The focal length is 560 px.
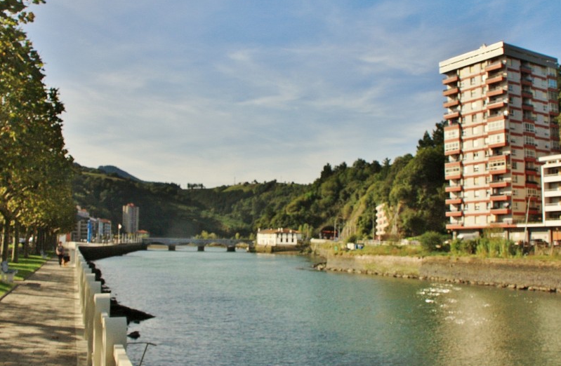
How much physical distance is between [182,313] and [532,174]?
197 ft

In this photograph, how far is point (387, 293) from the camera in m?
54.9

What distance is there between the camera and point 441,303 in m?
47.0

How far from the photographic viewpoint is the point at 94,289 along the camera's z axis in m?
12.9

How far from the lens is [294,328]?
1332 inches

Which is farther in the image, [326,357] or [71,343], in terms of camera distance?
[326,357]

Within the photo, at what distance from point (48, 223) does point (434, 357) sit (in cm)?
5759

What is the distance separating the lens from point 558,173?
73.5m

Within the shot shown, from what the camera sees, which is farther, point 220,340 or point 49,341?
point 220,340

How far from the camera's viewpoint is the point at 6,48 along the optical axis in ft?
59.5

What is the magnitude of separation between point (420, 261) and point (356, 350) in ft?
161

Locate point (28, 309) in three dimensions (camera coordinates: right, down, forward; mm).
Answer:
(-9002, 4524, 20009)

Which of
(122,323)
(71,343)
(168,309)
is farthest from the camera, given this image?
(168,309)

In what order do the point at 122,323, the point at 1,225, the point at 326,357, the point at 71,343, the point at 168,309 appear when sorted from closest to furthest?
1. the point at 122,323
2. the point at 71,343
3. the point at 326,357
4. the point at 168,309
5. the point at 1,225

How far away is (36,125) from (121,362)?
886 inches

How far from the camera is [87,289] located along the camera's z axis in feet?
49.9

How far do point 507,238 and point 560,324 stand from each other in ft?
129

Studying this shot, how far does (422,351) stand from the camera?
27630mm

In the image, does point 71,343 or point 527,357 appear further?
point 527,357

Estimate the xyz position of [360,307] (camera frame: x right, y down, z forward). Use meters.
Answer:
(6.17, 9.63, 44.03)

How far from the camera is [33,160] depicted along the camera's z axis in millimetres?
25315

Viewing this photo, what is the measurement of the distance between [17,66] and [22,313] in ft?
28.6

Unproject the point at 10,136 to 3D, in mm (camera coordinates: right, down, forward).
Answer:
(-10693, -1846, 21997)
